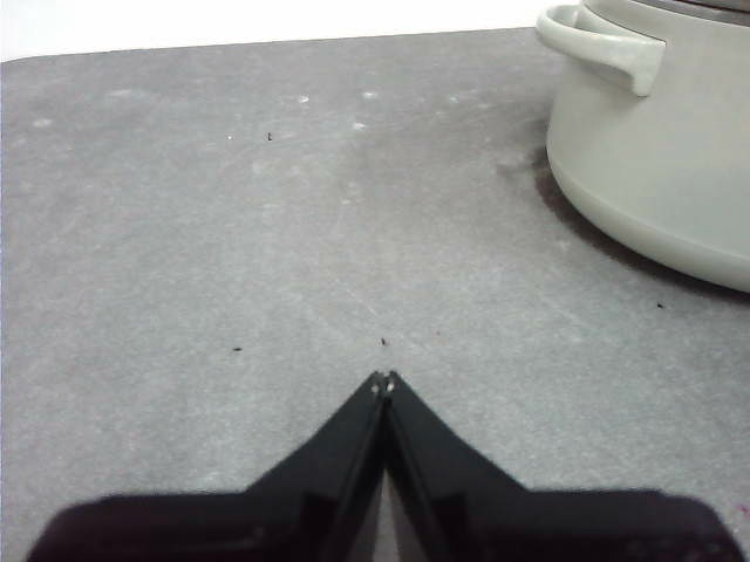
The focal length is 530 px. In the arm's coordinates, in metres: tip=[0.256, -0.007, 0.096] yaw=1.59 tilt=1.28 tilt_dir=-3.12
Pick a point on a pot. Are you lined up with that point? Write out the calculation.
Pot: at (656, 141)
Going straight down, the gripper lands at: (389, 558)
Gap right in the picture ≈ 0.129 m
Gap up in the picture ≈ 0.152 m
Picture right, in the arm's axes = (cos(yaw), sin(yaw)) = (cos(1.59), sin(1.59)) = (-0.019, 1.000)
Picture up, in the arm's axes = (-sin(yaw), cos(yaw)) = (-1.000, -0.019)
Move = gap right * picture right + gap up * picture up = 0.129 * (-0.019, 1.000) + 0.152 * (-1.000, -0.019) = (-0.154, 0.126) m
Target = tip + move = (0.256, -0.007) + (-0.154, 0.126) = (0.102, 0.119) m
Length of the move = sqrt((-0.154)^2 + 0.126^2) = 0.199 m
Lined up (within 0.02 m)? 0.199 >= 0.02, so no
